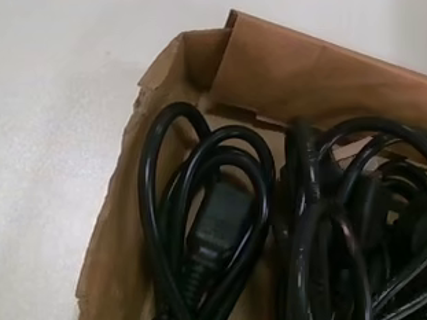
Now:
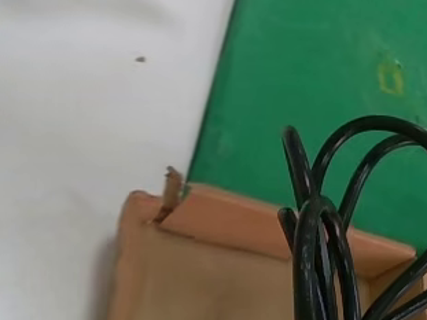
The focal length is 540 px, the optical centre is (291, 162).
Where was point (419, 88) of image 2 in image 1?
out of view
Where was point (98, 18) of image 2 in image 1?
out of view
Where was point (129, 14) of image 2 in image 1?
out of view
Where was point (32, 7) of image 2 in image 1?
out of view
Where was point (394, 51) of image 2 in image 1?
out of view
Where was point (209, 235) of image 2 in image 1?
out of view
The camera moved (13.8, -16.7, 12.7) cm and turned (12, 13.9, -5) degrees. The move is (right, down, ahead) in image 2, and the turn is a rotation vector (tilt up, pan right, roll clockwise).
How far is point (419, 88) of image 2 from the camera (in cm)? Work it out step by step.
In image 1: out of view, so can't triangulate
Depth by eye ≈ 57.0 cm
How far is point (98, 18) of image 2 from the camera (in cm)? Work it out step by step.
In image 1: out of view, so can't triangulate
Depth by eye ≈ 39.6 cm
